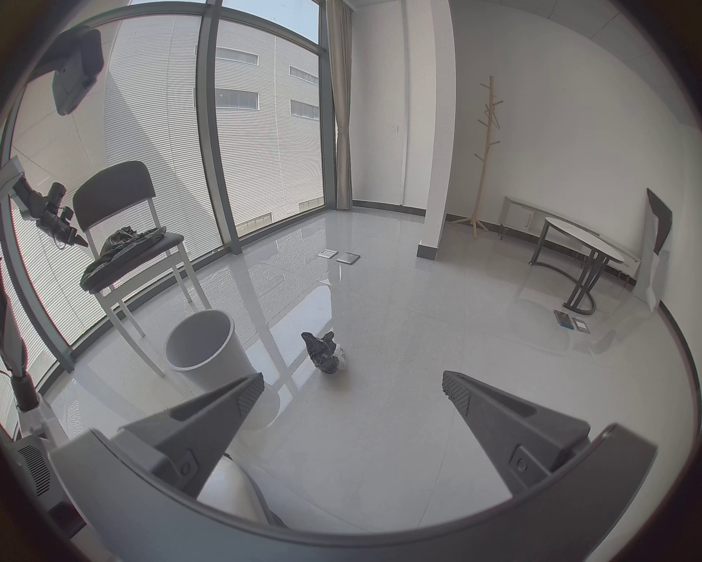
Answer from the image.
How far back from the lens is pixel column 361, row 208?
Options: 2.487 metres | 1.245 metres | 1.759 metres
2.487 metres
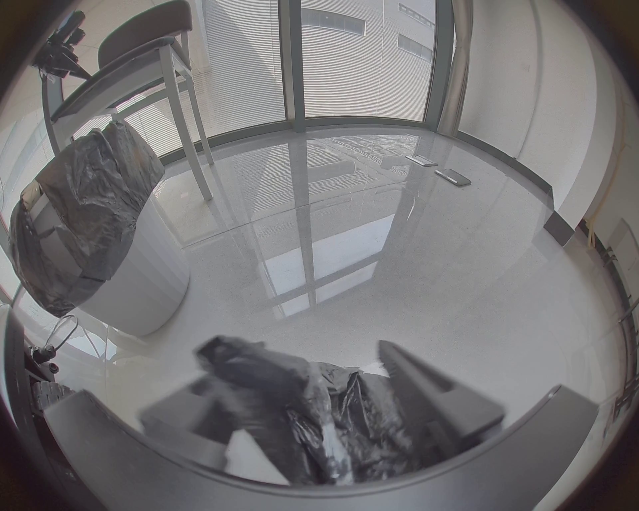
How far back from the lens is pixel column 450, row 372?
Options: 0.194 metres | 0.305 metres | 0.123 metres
0.194 metres
